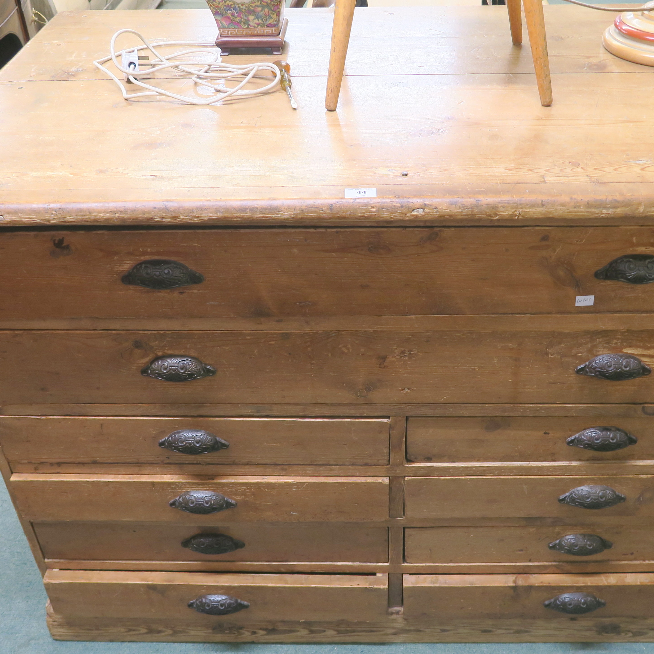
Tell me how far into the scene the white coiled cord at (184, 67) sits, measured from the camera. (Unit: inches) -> The depth of the white coiled cord at (184, 67) is 58.1 in.
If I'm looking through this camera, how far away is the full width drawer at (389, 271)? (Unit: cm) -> Relative to the camera, the full width drawer at (389, 271) sits at a depth of 121.9 cm.
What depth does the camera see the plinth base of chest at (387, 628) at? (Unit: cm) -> The plinth base of chest at (387, 628) appears at a camera distance of 160.8 cm.
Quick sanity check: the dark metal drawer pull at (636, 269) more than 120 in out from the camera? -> No
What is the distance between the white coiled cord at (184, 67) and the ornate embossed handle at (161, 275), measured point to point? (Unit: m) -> The white coiled cord at (184, 67) and the ornate embossed handle at (161, 275) are 0.423 m apart.
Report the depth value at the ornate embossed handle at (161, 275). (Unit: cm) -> Along the camera's viewing axis, the ornate embossed handle at (161, 275) is 120.9 cm out.
